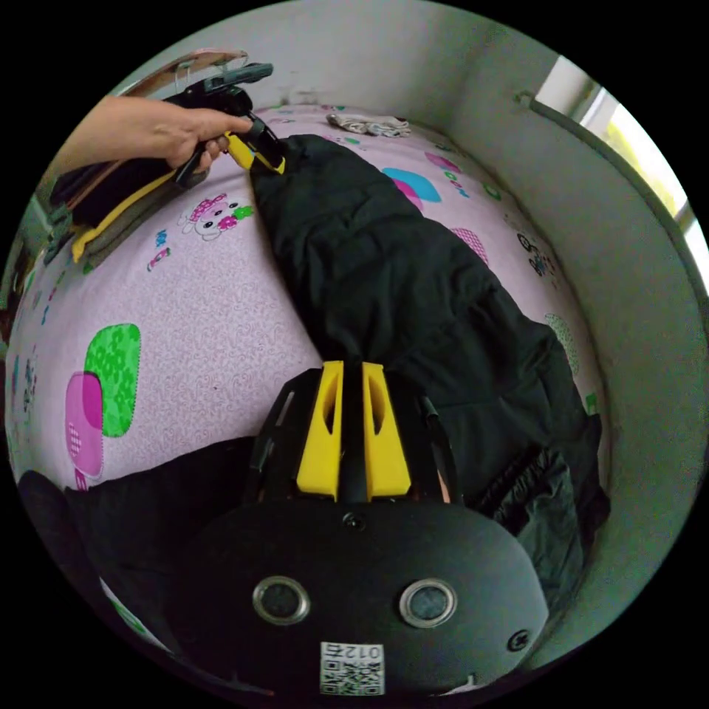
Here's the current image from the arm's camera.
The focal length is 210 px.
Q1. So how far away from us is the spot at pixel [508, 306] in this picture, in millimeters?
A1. 204mm

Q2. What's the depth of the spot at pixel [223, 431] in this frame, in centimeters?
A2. 15.5cm

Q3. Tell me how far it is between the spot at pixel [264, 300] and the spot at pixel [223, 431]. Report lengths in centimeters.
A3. 13.5cm

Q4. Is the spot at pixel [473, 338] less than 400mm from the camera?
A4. yes

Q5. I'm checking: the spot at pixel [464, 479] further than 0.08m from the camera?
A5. yes

